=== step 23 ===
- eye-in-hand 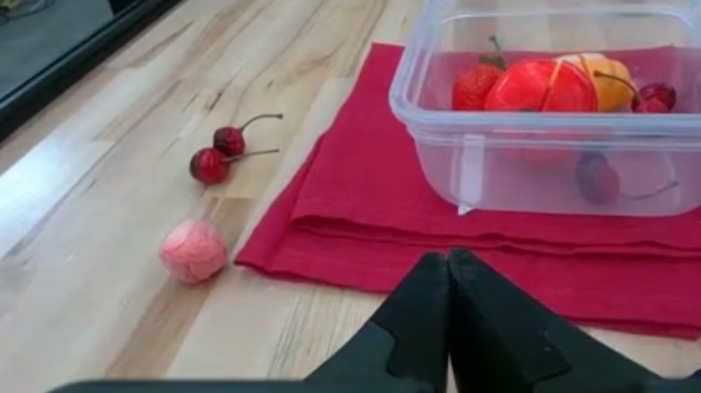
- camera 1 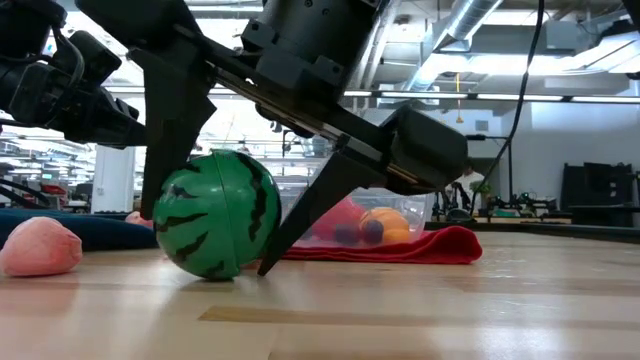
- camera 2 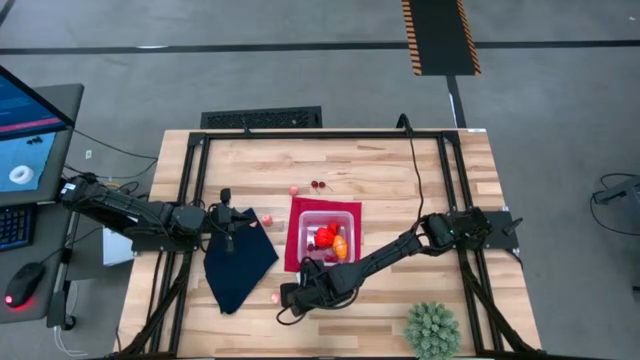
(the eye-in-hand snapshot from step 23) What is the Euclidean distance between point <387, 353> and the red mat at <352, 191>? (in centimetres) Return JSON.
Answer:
{"result_cm": 24.8}
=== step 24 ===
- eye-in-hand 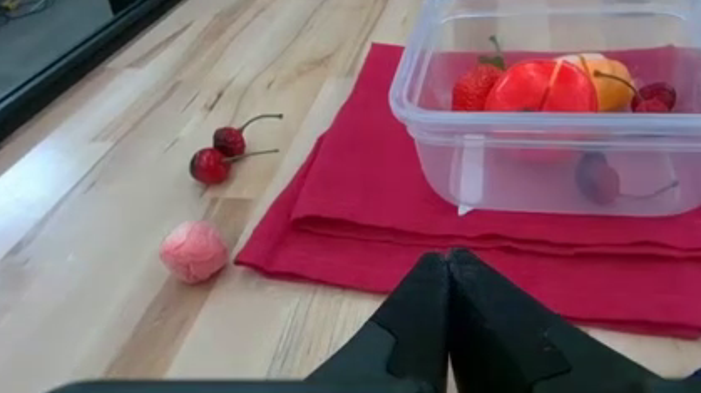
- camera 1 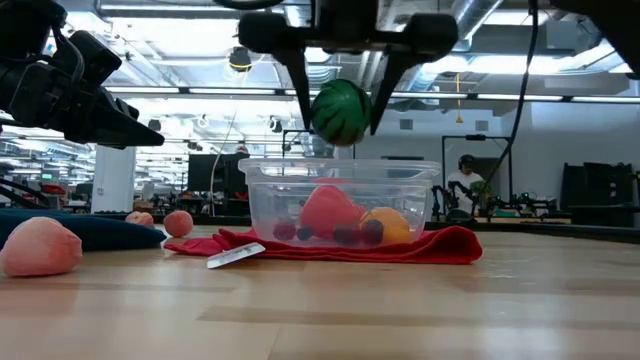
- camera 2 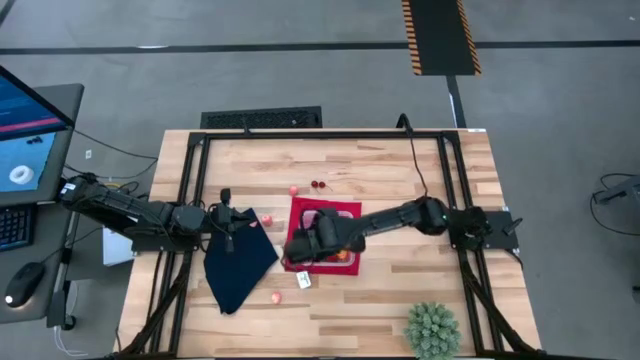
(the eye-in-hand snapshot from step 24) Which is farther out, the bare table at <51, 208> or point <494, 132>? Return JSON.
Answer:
{"result": "bare table at <51, 208>"}
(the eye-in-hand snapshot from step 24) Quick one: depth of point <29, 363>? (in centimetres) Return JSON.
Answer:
{"result_cm": 25.4}
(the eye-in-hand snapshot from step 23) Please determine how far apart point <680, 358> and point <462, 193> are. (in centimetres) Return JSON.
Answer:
{"result_cm": 12.4}
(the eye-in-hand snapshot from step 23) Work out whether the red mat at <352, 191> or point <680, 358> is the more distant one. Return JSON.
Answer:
{"result": "red mat at <352, 191>"}
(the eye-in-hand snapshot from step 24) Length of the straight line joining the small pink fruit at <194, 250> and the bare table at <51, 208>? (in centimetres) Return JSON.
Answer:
{"result_cm": 13.7}
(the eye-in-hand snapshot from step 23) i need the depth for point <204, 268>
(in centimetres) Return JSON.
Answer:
{"result_cm": 27.6}
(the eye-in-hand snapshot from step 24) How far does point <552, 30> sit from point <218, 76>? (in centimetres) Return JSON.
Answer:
{"result_cm": 27.3}
